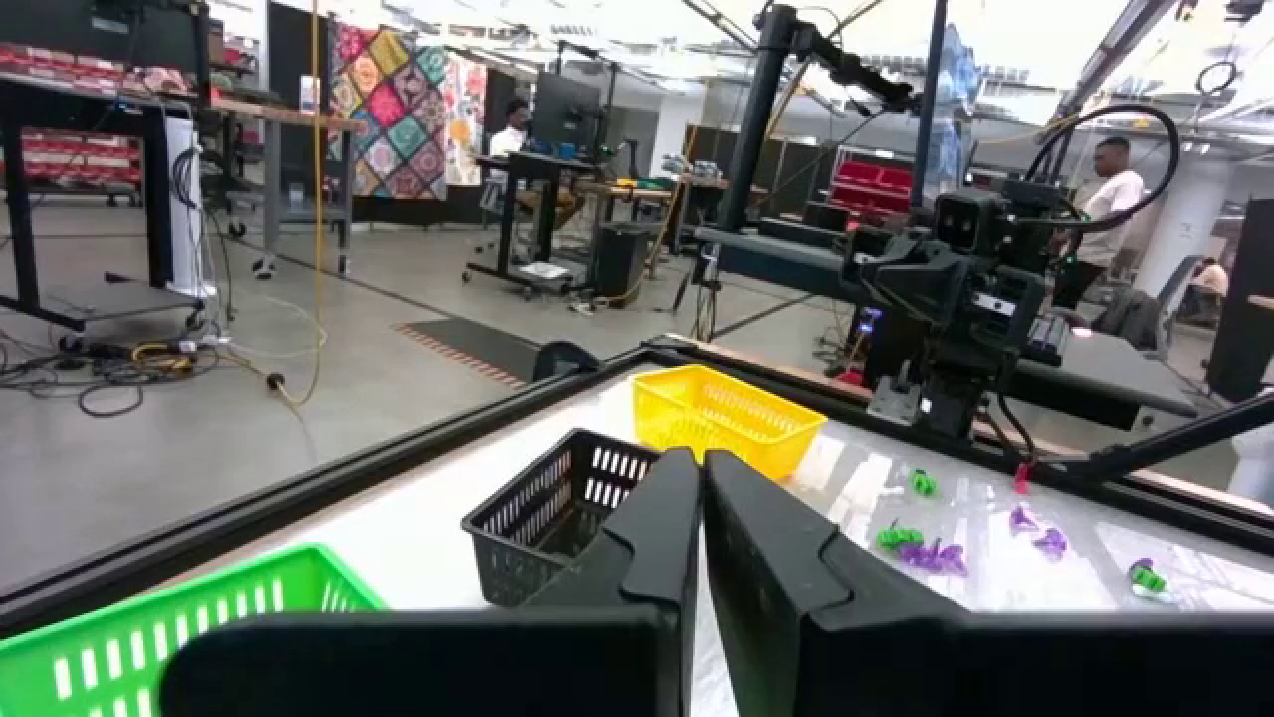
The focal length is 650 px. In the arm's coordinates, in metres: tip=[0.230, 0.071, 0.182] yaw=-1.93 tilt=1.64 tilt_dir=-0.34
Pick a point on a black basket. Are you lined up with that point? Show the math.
Black basket: at (532, 526)
Where the gripper would land if lowered vertically: below the image
Offset right in the image ~ -0.051 m
Offset up in the image ~ 0.258 m
Image right, in the arm's axes = (cos(yaw), sin(yaw)) = (cos(-1.93), sin(-1.93)) = (-0.352, -0.936)
Image up, in the arm's axes = (-sin(yaw), cos(yaw)) = (0.936, -0.352)
Move = offset right * image right + offset up * image up = -0.051 * (-0.352, -0.936) + 0.258 * (0.936, -0.352) = (0.259, -0.043) m
New position = tip + move = (0.230, 0.071) + (0.259, -0.043) = (0.489, 0.028) m
Length of the move = sqrt(0.259**2 + (-0.043)**2) = 0.263 m
Lined up (within 0.02 m)? 0.263 >= 0.02, so no
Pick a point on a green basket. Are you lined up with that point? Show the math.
Green basket: at (82, 668)
Where the gripper would land if lowered vertically: below the image
Offset right in the image ~ -0.185 m
Offset up in the image ~ 0.085 m
Image right, in the arm's axes = (cos(yaw), sin(yaw)) = (cos(-1.93), sin(-1.93)) = (-0.352, -0.936)
Image up, in the arm's axes = (-sin(yaw), cos(yaw)) = (0.936, -0.352)
Move = offset right * image right + offset up * image up = -0.185 * (-0.352, -0.936) + 0.085 * (0.936, -0.352) = (0.145, 0.143) m
New position = tip + move = (0.230, 0.071) + (0.145, 0.143) = (0.375, 0.214) m
Length of the move = sqrt(0.145**2 + 0.143**2) = 0.204 m
Lined up (within 0.02 m)? 0.204 >= 0.02, so no
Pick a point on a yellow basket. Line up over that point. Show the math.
Yellow basket: at (691, 425)
Where the gripper would land if lowered vertically: below the image
Offset right in the image ~ 0.054 m
Offset up in the image ~ 0.405 m
Image right, in the arm's axes = (cos(yaw), sin(yaw)) = (cos(-1.93), sin(-1.93)) = (-0.352, -0.936)
Image up, in the arm's axes = (-sin(yaw), cos(yaw)) = (0.936, -0.352)
Move = offset right * image right + offset up * image up = 0.054 * (-0.352, -0.936) + 0.405 * (0.936, -0.352) = (0.360, -0.193) m
New position = tip + move = (0.230, 0.071) + (0.360, -0.193) = (0.590, -0.122) m
Length of the move = sqrt(0.360**2 + (-0.193)**2) = 0.408 m
Lined up already (within 0.02 m)? 0.408 >= 0.02, so no
